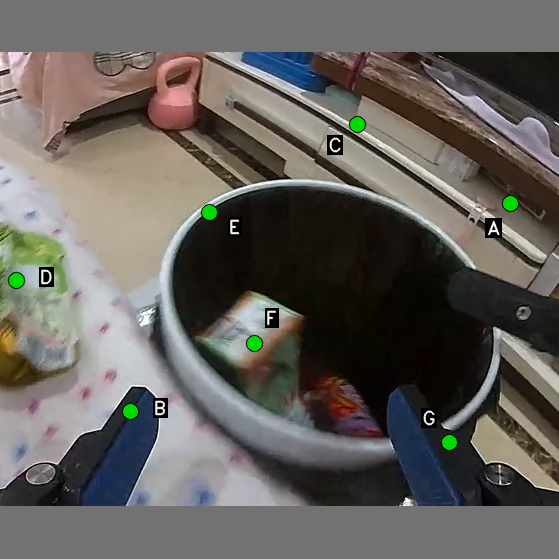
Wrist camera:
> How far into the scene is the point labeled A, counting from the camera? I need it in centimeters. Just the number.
80.1
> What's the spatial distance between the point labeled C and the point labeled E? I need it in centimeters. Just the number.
77.4
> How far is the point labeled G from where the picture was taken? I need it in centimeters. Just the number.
8.6
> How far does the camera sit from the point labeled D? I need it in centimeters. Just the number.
19.3
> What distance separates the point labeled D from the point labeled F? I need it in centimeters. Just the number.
13.4
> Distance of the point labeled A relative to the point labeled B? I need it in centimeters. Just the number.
90.8
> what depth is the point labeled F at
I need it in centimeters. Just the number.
21.7
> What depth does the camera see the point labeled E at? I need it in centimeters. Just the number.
25.9
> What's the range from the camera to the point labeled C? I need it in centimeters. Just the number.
92.5
